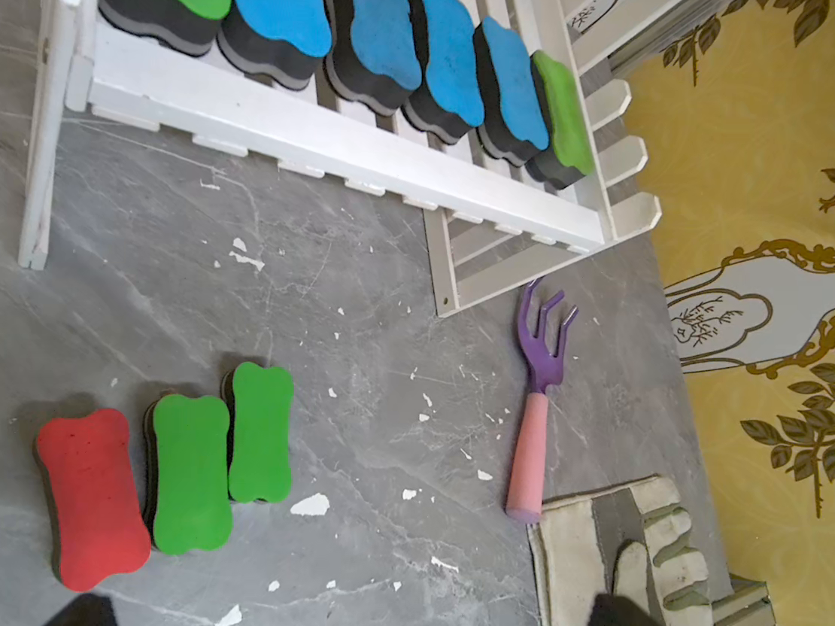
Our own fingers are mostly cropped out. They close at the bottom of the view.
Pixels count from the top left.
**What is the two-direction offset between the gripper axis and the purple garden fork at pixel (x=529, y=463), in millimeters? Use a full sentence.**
The alignment correction needed for the purple garden fork at pixel (x=529, y=463) in the tool frame is 148 mm right and 175 mm down.

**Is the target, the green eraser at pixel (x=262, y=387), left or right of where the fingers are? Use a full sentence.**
Relative to the gripper, the green eraser at pixel (x=262, y=387) is on the left.

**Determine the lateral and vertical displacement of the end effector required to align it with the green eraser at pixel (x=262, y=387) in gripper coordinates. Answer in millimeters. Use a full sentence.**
To line the gripper up with the green eraser at pixel (x=262, y=387) in its own frame, it should move 46 mm left and 65 mm down.

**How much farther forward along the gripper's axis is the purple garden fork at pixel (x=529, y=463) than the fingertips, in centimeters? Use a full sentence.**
To be level with the purple garden fork at pixel (x=529, y=463), the gripper must still advance 25.4 cm.

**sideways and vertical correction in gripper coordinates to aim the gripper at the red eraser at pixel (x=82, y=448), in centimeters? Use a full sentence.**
To center the red eraser at pixel (x=82, y=448) on the tool axis, the gripper moves 11.8 cm left and 5.6 cm down.

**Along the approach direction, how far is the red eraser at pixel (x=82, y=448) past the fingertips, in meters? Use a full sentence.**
To be level with the red eraser at pixel (x=82, y=448), the gripper must still advance 0.120 m.

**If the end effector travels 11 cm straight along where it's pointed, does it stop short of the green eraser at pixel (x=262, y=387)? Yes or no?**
yes

